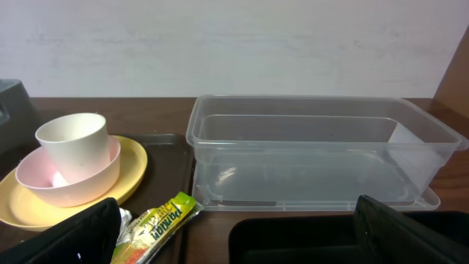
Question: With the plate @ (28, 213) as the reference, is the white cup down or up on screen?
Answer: Up.

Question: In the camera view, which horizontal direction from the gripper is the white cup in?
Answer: Left.

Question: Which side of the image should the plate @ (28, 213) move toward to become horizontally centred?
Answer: Right.

